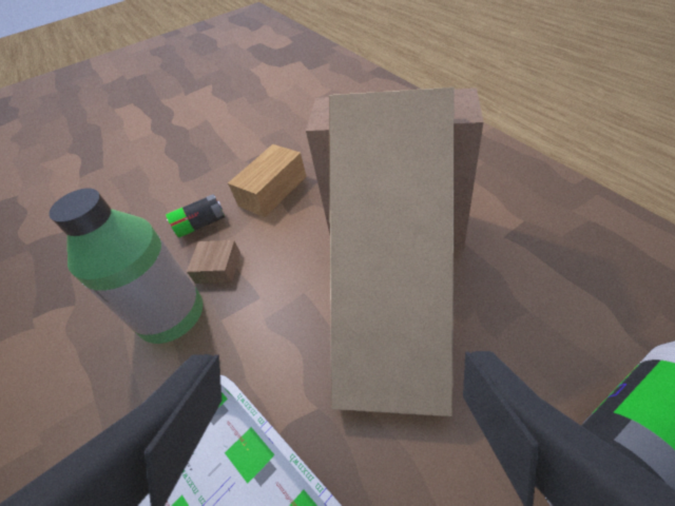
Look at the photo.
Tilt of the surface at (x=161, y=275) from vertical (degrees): 0
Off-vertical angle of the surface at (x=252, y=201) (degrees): 0
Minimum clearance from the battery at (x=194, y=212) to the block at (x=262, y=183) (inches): 0.6
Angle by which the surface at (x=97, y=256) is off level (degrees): 58
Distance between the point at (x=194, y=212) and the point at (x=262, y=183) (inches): 2.8
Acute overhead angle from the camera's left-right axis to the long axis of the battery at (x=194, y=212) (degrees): 28
